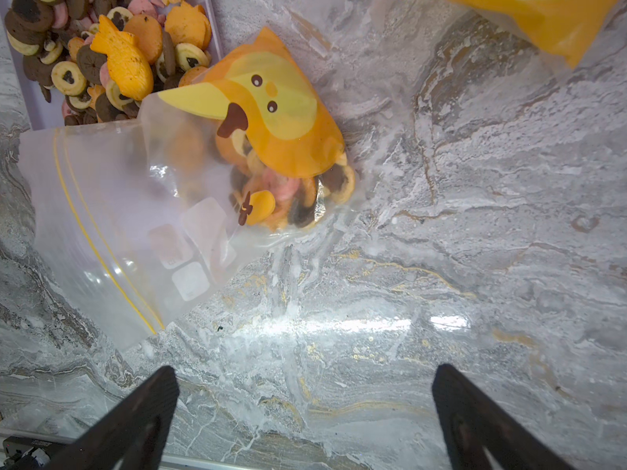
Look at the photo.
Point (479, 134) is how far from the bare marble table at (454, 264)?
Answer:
9 centimetres
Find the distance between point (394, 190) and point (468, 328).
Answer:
12 centimetres
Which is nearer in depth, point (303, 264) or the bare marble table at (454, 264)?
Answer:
the bare marble table at (454, 264)
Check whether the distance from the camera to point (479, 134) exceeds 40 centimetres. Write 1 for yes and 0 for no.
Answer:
0
